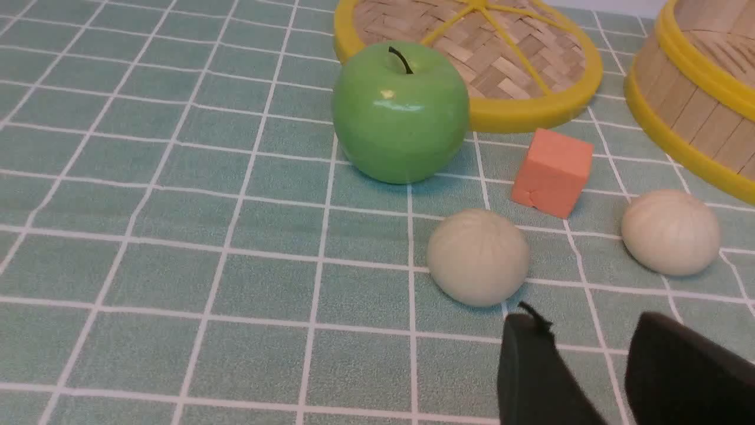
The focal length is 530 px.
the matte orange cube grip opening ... 1.4 inches.
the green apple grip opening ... 3.0 inches.
